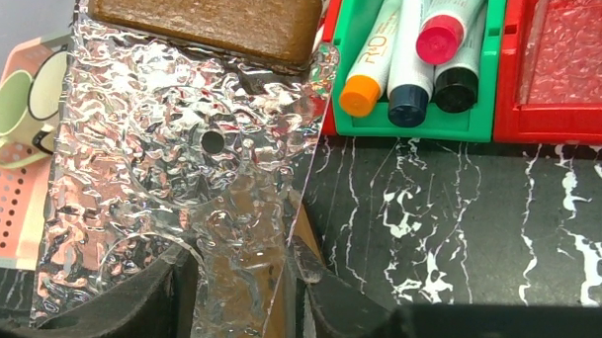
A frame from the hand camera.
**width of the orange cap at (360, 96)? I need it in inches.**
roughly 1 in

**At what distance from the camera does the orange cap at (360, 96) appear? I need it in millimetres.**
roughly 325 mm

